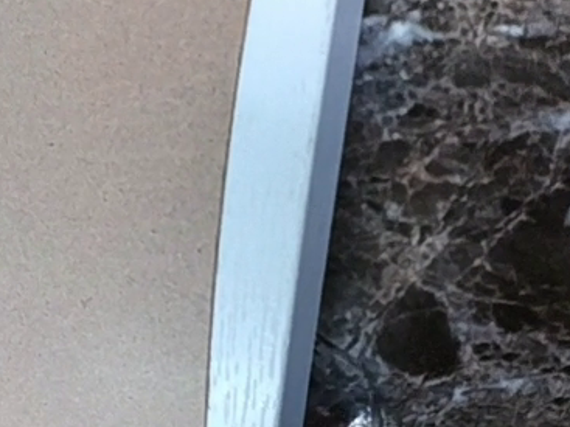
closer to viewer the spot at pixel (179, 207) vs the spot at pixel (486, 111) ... the spot at pixel (486, 111)
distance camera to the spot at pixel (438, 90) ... 8.9 centimeters
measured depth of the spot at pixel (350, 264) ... 9.8 centimeters
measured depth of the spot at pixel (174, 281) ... 11.5 centimeters
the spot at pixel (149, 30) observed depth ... 11.2 centimeters
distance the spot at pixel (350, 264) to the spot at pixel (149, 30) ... 6.7 centimeters
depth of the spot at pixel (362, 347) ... 9.9 centimeters
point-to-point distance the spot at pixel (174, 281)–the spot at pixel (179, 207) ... 1.7 centimeters
